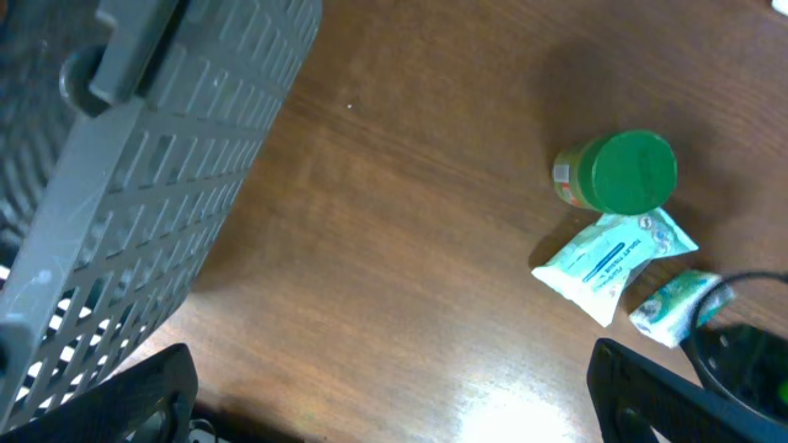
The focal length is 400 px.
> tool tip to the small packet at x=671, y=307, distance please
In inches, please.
15.1 inches
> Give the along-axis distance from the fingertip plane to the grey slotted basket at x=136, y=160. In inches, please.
3.5 inches
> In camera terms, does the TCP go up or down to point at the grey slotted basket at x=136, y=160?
up
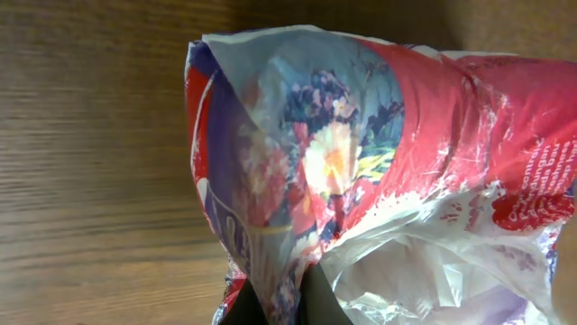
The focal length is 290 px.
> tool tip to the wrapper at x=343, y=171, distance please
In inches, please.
1.7 inches
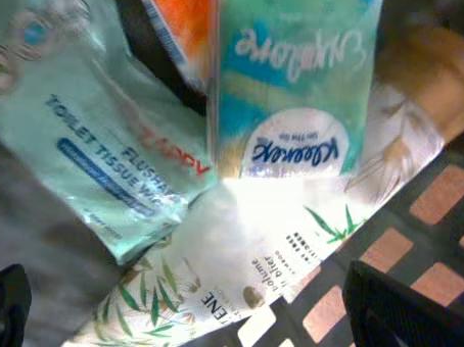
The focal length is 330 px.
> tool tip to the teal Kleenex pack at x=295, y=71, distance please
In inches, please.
2.7 inches
